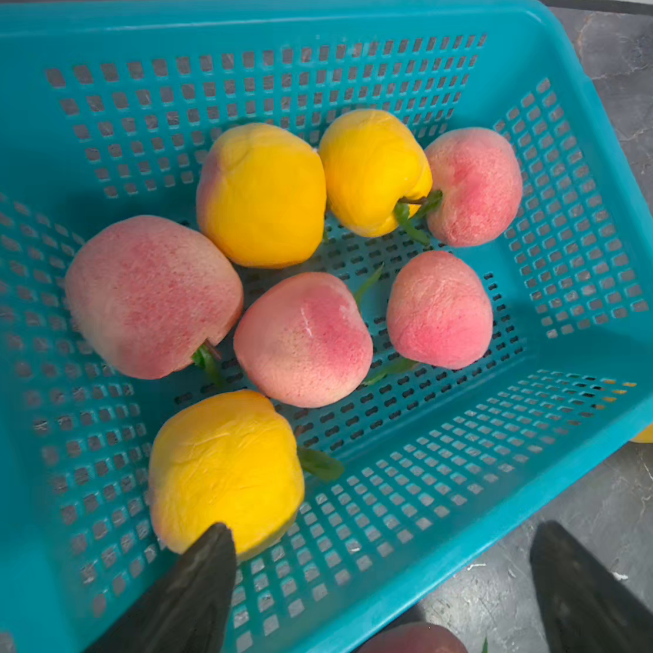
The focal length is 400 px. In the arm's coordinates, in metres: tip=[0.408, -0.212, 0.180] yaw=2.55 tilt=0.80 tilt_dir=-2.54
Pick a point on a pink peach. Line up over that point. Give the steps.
Pink peach: pixel (152, 286)
Where the gripper would land: (304, 482)
Offset right in the image ≈ -0.073 m
Offset up in the image ≈ 0.080 m
Image right, in the arm's axes = (cos(yaw), sin(yaw)) = (cos(2.55), sin(2.55)) = (-0.830, 0.558)
Image up, in the arm's axes = (-sin(yaw), cos(yaw)) = (-0.558, -0.830)
Move = offset right × image right + offset up × image up = -0.073 × (-0.830, 0.558) + 0.080 × (-0.558, -0.830) = (0.016, -0.107) m
Goal = tip + move = (0.408, -0.212) + (0.016, -0.107) = (0.424, -0.319) m
Distance to move = √(0.016² + (-0.107)²) = 0.108 m
Already lined up (within 0.02 m)? 0.108 ≥ 0.02, so no
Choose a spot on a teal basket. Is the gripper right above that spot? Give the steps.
Teal basket: pixel (46, 117)
Where the gripper would land: (304, 482)
Offset right in the image ≈ -0.125 m
Offset up in the image ≈ 0.151 m
Image right, in the arm's axes = (cos(yaw), sin(yaw)) = (cos(2.55), sin(2.55)) = (-0.830, 0.558)
Image up, in the arm's axes = (-sin(yaw), cos(yaw)) = (-0.558, -0.830)
Move = offset right × image right + offset up × image up = -0.125 × (-0.830, 0.558) + 0.151 × (-0.558, -0.830) = (0.019, -0.195) m
Goal = tip + move = (0.408, -0.212) + (0.019, -0.195) = (0.427, -0.407) m
Distance to move = √(0.019² + (-0.195)²) = 0.196 m
Lined up (within 0.02 m)? 0.196 ≥ 0.02, so no
